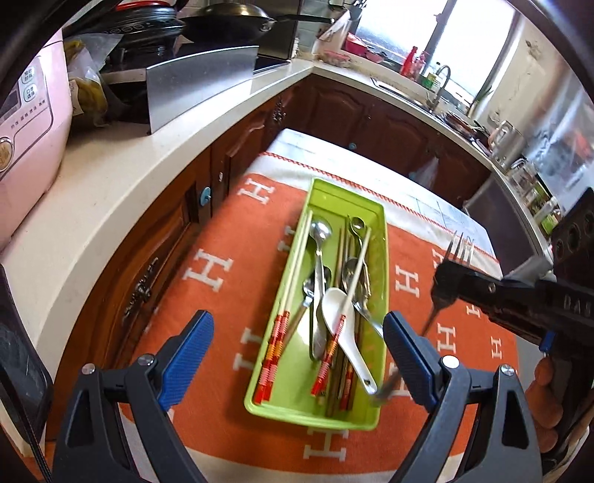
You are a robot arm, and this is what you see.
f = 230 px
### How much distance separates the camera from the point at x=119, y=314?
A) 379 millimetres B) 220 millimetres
B) 220 millimetres

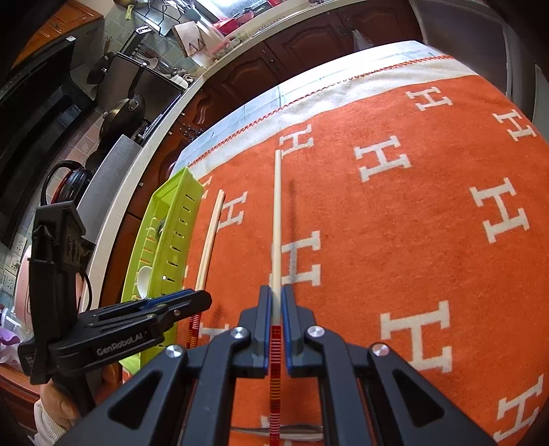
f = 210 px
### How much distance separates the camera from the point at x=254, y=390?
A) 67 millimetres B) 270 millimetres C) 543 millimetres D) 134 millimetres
D) 134 millimetres

